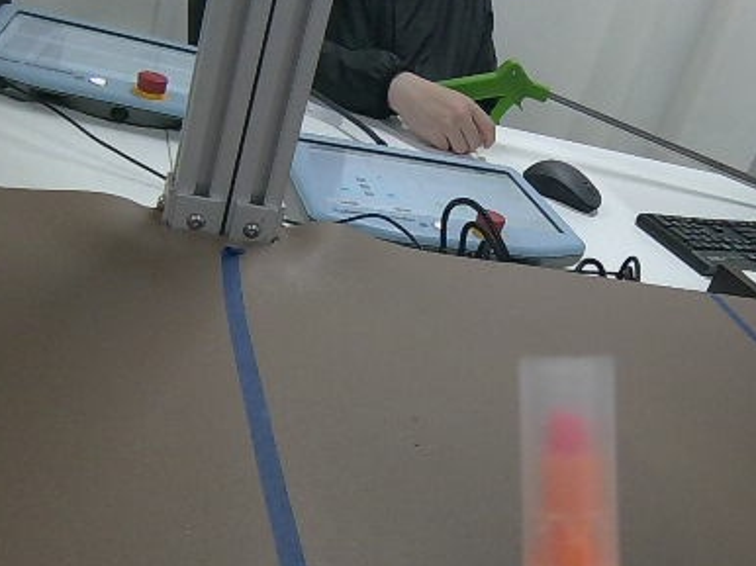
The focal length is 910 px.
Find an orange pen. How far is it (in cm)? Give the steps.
Location: (568, 390)
Endpoints: (523, 558), (617, 557)
Span in the image = sqrt((617 - 523)^2 + (558 - 557)^2) = 94 px
Actual span ≈ 1.5 cm
Distance = focal length * actual span / span in the image = 910 * 1.5 / 94 = 14.5 cm
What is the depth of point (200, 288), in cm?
49.8
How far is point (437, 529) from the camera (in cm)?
39.5
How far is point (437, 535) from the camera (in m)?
0.39
